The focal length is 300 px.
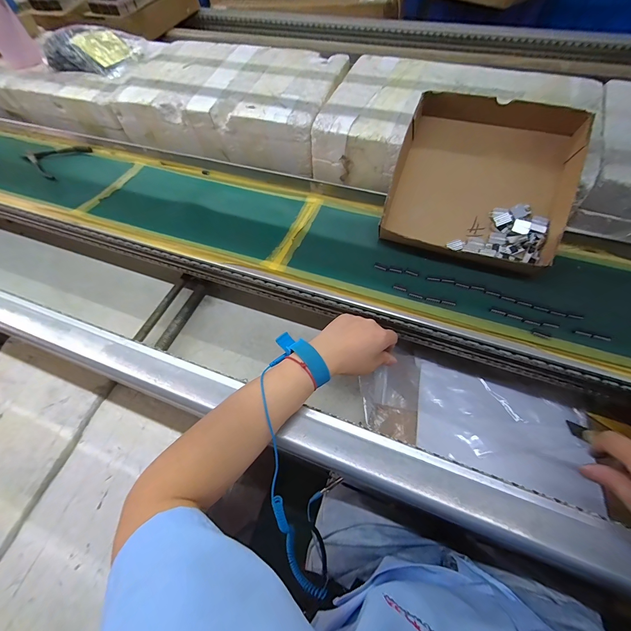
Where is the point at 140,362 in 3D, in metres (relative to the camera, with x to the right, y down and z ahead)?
(-0.217, 0.059, 0.377)

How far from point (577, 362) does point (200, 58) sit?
0.94 meters

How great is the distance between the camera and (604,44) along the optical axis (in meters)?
0.85

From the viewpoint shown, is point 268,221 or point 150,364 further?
point 268,221

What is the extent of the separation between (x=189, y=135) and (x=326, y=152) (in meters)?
0.31

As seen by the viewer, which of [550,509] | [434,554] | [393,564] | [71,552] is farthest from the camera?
[71,552]

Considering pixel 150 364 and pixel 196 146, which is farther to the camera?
pixel 196 146

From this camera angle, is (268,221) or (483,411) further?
(268,221)

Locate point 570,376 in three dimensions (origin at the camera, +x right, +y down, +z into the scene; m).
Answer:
(0.309, 0.074, 0.369)

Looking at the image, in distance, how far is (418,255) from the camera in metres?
0.45

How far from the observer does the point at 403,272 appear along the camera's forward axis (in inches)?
17.08

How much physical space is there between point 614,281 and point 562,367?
0.540 ft

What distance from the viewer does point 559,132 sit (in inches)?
17.50

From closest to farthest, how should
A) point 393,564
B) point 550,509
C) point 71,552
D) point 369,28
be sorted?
point 550,509
point 393,564
point 71,552
point 369,28

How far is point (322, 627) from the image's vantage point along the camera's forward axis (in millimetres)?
318

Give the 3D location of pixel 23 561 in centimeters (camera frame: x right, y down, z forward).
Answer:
(-46.0, 38.9, 48.0)

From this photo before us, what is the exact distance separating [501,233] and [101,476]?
76.5 centimetres

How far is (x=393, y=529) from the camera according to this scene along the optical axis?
431 millimetres

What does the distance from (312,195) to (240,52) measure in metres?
0.49

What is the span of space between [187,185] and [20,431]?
564 mm

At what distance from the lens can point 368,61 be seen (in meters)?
0.65

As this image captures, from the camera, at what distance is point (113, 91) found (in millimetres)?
678

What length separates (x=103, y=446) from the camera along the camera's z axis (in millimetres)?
566
